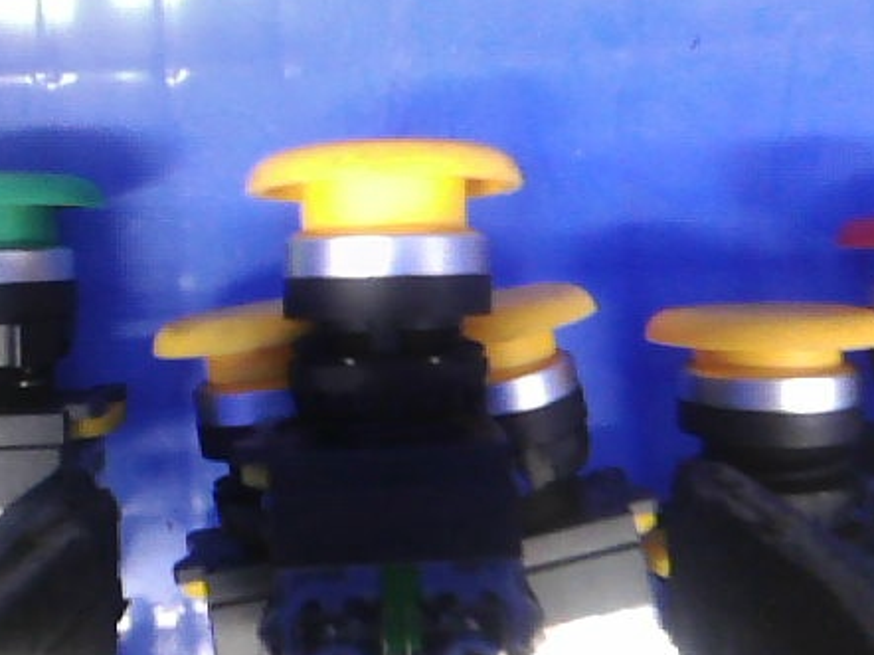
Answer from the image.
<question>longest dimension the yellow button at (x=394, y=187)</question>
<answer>around 3.8 centimeters</answer>
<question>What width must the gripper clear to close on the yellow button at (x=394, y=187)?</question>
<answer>around 1.2 centimeters</answer>
